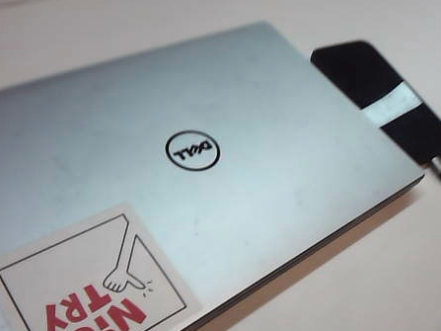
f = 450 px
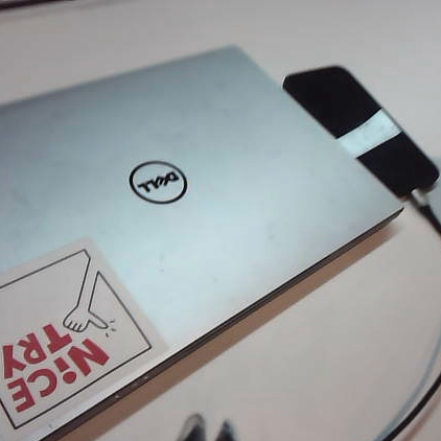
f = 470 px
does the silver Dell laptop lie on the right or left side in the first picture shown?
left
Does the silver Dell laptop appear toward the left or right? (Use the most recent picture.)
left
